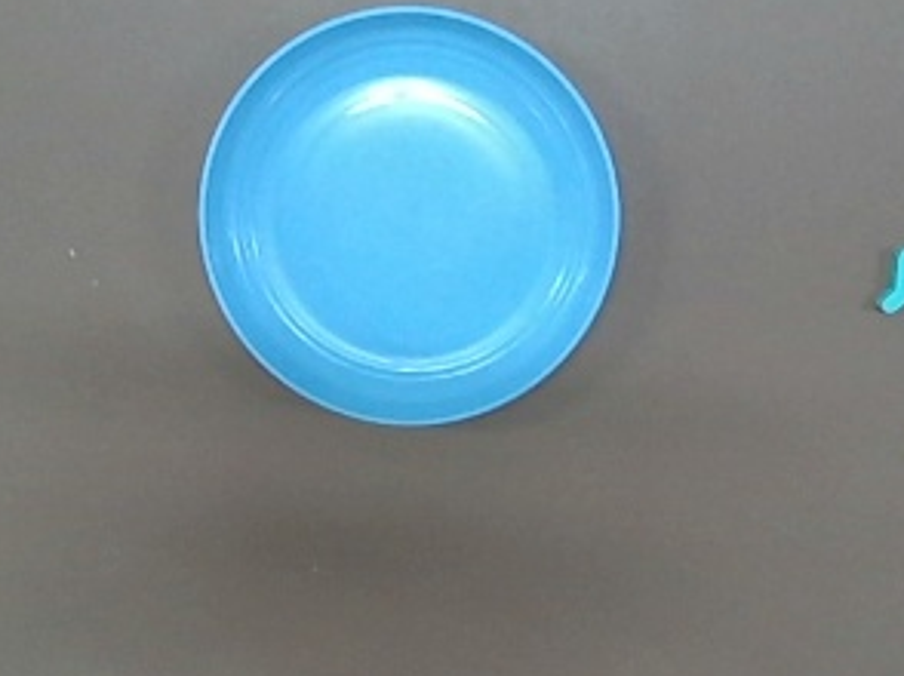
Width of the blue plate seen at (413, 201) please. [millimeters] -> 197
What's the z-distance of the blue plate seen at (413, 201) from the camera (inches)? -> 22.6
